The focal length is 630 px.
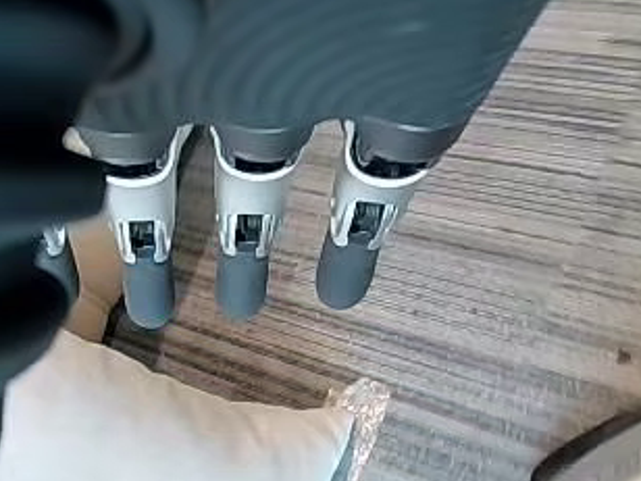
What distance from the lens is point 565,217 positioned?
60.3cm

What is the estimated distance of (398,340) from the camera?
60.8 cm

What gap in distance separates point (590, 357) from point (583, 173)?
0.157 m

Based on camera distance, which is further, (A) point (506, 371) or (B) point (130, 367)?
(A) point (506, 371)

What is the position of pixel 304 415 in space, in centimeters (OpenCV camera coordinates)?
(-1.1, 15.4, 55.0)

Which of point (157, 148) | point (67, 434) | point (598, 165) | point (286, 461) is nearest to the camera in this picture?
point (157, 148)

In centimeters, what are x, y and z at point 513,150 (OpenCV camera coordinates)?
(16.7, -7.4, 63.1)

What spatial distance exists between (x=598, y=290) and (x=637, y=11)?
24.4 centimetres

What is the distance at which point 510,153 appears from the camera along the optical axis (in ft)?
2.072

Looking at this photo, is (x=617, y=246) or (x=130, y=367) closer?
(x=130, y=367)

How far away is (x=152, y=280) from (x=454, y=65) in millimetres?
101

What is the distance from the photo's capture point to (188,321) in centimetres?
67.8

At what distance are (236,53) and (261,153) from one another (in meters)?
0.064

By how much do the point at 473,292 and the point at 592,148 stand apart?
0.152m

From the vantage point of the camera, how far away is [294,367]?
0.636 meters

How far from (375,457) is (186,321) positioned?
24.8 centimetres

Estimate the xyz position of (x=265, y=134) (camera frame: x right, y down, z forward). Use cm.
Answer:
(-1.2, -2.1, 13.6)

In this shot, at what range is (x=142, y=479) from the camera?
409 mm

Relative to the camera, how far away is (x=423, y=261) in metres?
0.623

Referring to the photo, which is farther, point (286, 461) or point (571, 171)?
point (571, 171)

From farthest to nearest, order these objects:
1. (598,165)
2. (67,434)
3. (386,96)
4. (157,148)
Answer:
(598,165), (67,434), (157,148), (386,96)

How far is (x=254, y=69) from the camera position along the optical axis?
3.21 inches

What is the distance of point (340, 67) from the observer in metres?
0.086
